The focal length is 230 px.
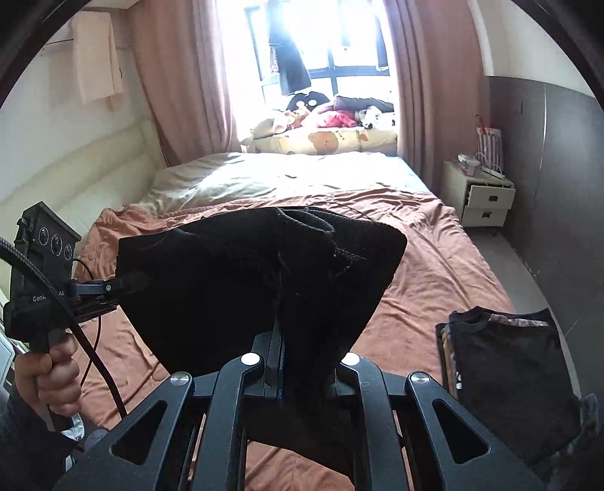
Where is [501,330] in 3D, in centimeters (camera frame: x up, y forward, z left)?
(-15.1, 33.9, -39.7)

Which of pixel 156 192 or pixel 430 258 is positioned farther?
pixel 156 192

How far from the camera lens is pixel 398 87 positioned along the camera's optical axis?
3.856 ft

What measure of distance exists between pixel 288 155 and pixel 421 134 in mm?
969

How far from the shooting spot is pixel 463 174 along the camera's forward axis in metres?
1.235

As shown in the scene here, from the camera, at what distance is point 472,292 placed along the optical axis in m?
0.542

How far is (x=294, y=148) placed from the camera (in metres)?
1.632

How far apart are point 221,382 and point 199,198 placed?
4.277 ft

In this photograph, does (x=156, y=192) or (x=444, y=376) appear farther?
(x=156, y=192)

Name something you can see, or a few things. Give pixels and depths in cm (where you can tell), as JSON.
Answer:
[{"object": "bed", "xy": [434, 264], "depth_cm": 64.8}, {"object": "black garment", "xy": [245, 283]}, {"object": "bear-print pillow", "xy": [325, 142], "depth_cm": 160.3}, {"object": "bright window", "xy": [325, 42]}, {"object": "white nightstand", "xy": [481, 198], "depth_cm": 118.4}]

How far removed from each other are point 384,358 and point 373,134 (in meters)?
1.593

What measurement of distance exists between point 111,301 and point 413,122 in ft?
5.652

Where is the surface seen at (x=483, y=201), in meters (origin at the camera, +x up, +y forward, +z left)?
(0.343, 1.190, -1.155)

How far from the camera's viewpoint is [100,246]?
0.810 meters

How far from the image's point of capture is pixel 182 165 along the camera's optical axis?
1.516 metres

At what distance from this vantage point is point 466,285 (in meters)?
0.568

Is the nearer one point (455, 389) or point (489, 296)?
point (455, 389)

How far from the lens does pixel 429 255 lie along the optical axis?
2.231 ft
